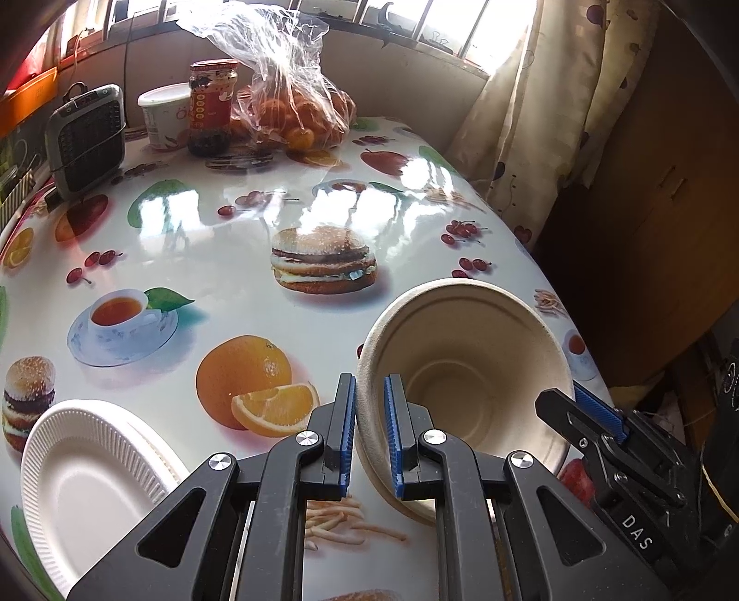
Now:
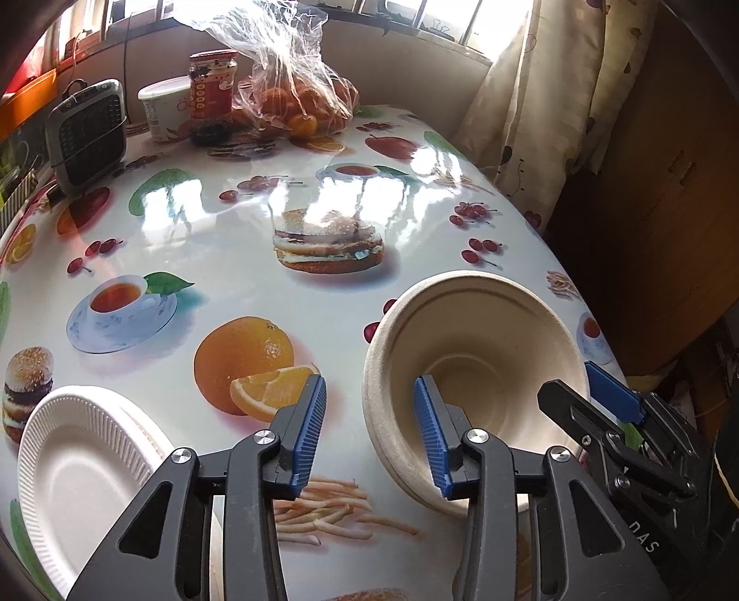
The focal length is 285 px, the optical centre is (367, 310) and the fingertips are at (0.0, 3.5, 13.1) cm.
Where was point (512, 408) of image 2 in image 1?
[500, 414]
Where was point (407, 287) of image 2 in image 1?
[396, 296]
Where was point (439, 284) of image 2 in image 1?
[428, 292]
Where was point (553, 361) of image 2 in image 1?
[540, 368]
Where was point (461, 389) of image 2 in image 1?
[447, 394]
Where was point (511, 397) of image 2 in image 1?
[499, 404]
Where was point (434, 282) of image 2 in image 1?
[424, 291]
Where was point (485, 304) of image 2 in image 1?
[473, 312]
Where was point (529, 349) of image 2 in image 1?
[517, 356]
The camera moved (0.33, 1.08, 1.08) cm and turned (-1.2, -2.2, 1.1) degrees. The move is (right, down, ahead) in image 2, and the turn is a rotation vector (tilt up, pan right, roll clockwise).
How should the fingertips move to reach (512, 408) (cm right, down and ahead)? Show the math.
In image 1: (500, 414)
Lens distortion: too large to triangulate
Estimated depth ≈ 15.6 cm
Right of the camera ≈ 9.2 cm
Down from the camera ≈ 6.2 cm
Offset = (right, down, depth) - fingertips = (9.2, 6.2, 15.6) - (0.0, 3.5, 13.1) = (9.2, 2.7, 2.5) cm
Between the fingers? no
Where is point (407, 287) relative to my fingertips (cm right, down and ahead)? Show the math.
In image 1: (396, 296)
Lens distortion: too large to triangulate
Estimated depth ≈ 22.6 cm
Right of the camera = (x - centre x) × depth / focal length = (407 - 367) × 22.6 / 285 = 3.2 cm
Down from the camera = (y - centre y) × depth / focal length = (287 - 310) × 22.6 / 285 = -1.8 cm
Offset = (right, down, depth) - fingertips = (3.2, -1.8, 22.6) - (0.0, 3.5, 13.1) = (3.2, -5.3, 9.5) cm
Between the fingers? no
